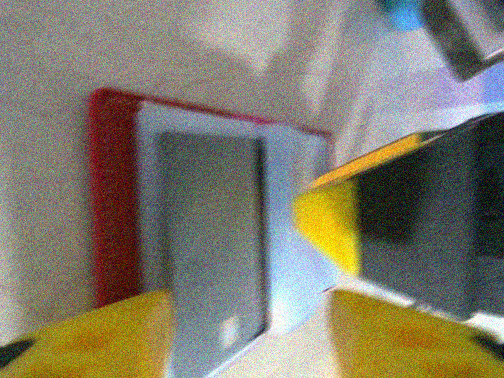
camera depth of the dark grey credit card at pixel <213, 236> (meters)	0.110
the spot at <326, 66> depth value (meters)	0.210
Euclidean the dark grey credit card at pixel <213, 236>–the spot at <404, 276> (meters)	0.065
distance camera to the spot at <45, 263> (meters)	0.079
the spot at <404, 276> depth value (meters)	0.101
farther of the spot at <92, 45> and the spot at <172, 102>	spot at <172, 102>
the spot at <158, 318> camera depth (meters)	0.079
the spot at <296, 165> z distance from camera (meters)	0.153
